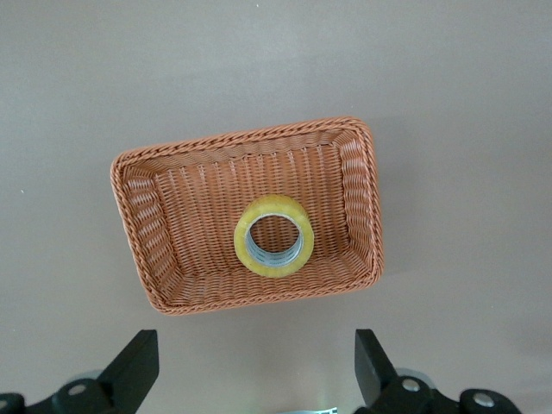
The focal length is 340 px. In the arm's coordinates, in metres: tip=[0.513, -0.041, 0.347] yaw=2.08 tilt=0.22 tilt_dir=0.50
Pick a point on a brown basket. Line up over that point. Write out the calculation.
Brown basket: pixel (185, 193)
Going straight down, the gripper lands at: (271, 182)
Error right in the picture ~ -0.129 m
Error up in the picture ~ -0.014 m
Picture right, in the arm's axes = (cos(yaw), sin(yaw)) = (cos(2.08), sin(2.08)) = (-0.487, 0.873)
Picture up, in the arm's axes = (-sin(yaw), cos(yaw)) = (-0.873, -0.487)
Move = error right * picture right + error up * picture up = -0.129 * (-0.487, 0.873) + (-0.014) * (-0.873, -0.487) = (0.075, -0.106) m
Goal = tip + move = (0.513, -0.041) + (0.075, -0.106) = (0.588, -0.147) m
Distance to move = sqrt(0.075**2 + (-0.106)**2) = 0.130 m
Already lined up (within 0.02 m)? 0.130 >= 0.02, so no
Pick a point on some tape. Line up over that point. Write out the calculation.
Tape: pixel (265, 263)
Going straight down, the gripper lands at: (271, 182)
Error right in the picture ~ -0.010 m
Error up in the picture ~ -0.109 m
Picture right, in the arm's axes = (cos(yaw), sin(yaw)) = (cos(2.08), sin(2.08)) = (-0.487, 0.873)
Picture up, in the arm's axes = (-sin(yaw), cos(yaw)) = (-0.873, -0.487)
Move = error right * picture right + error up * picture up = -0.010 * (-0.487, 0.873) + (-0.109) * (-0.873, -0.487) = (0.100, 0.044) m
Goal = tip + move = (0.513, -0.041) + (0.100, 0.044) = (0.613, 0.003) m
Distance to move = sqrt(0.100**2 + 0.044**2) = 0.109 m
Already lined up (within 0.02 m)? 0.109 >= 0.02, so no
